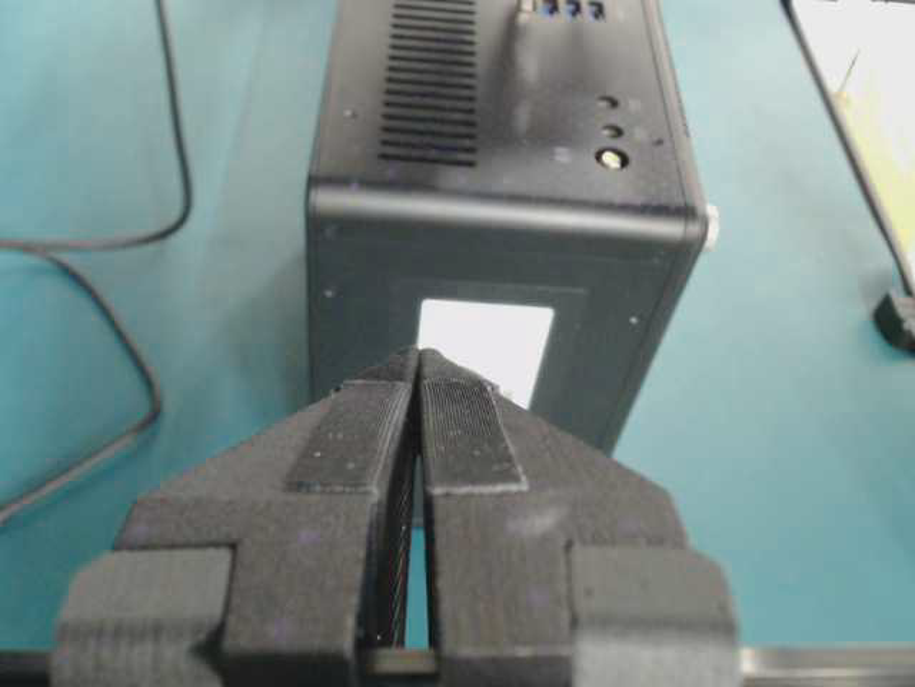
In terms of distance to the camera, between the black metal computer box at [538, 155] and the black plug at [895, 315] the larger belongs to the black plug.
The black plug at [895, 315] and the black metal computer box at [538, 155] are 33 centimeters apart.
